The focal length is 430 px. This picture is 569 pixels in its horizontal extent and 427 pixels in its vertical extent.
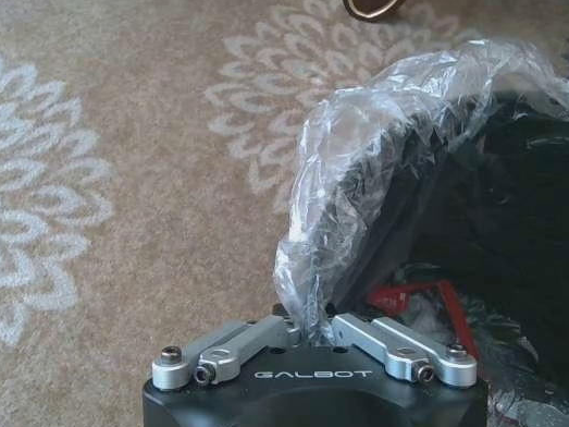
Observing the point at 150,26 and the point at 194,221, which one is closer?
the point at 194,221

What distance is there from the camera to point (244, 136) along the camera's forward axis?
53.1 centimetres

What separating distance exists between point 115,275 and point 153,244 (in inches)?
1.93

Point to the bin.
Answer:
(536, 228)

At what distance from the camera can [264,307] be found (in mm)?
439

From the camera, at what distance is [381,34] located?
2.101 ft

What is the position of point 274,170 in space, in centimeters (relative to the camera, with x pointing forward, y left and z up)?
(51.3, 1.1, 5.1)

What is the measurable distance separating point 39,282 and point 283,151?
302 millimetres

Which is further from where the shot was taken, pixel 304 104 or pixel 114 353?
pixel 304 104

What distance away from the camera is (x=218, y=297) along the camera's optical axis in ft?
1.43

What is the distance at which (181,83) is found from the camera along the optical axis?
0.56 metres

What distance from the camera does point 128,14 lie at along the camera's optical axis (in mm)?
608

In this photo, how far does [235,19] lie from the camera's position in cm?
62.5

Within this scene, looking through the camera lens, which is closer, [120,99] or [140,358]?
[140,358]

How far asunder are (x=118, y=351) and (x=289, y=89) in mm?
379

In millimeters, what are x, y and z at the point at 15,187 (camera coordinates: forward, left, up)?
(469, 299, 28)

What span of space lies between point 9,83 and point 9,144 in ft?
0.32

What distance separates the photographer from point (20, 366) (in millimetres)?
389
